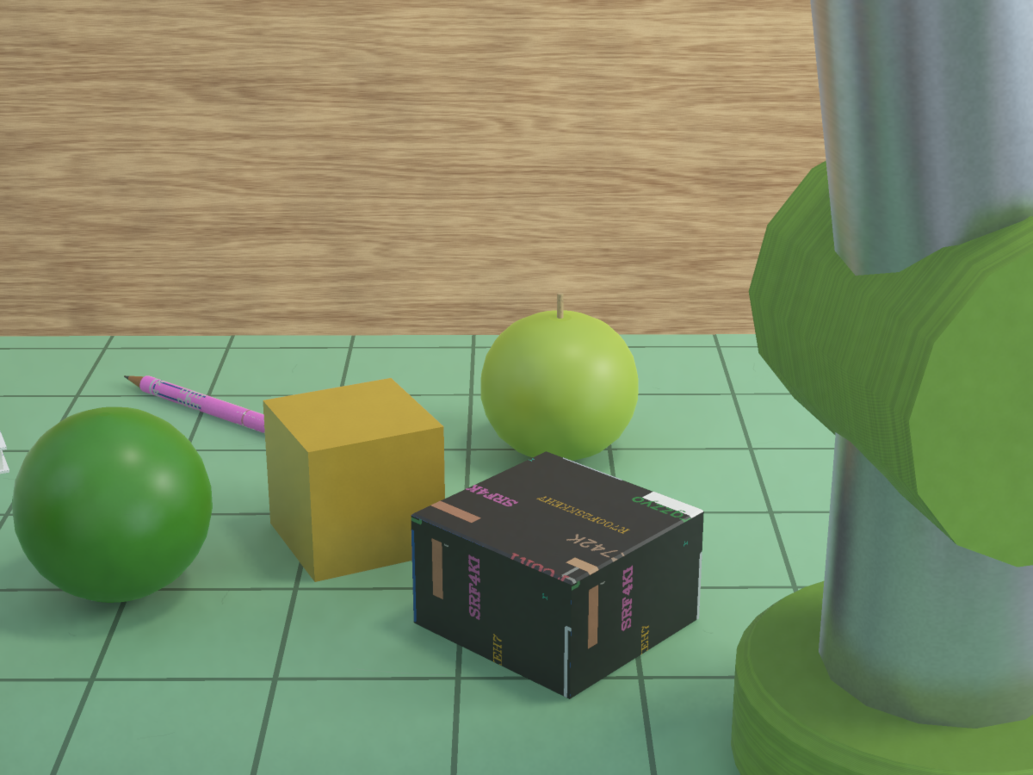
For this image, determine the depth of the ball at (x=112, y=504).

Approximately 0.555 metres.

Which one is deeper in the image, the point at (x=716, y=436) or the box at (x=557, y=571)?

The point at (x=716, y=436).

How much farther than the point at (x=800, y=278) is the point at (x=368, y=518) from the camera?

Approximately 0.150 metres.

What distance is the block at (x=350, y=474) from the camera at?

Approximately 0.597 metres.

How far from the camera would you say the point at (x=454, y=317) is?

Approximately 1.148 metres.

Please give distance of the point at (x=454, y=317) from the ball at (x=112, y=504).

Approximately 0.605 metres.

In this image, is the point at (x=972, y=392) over 0.96 metres away from the camera? Yes or no?

No.

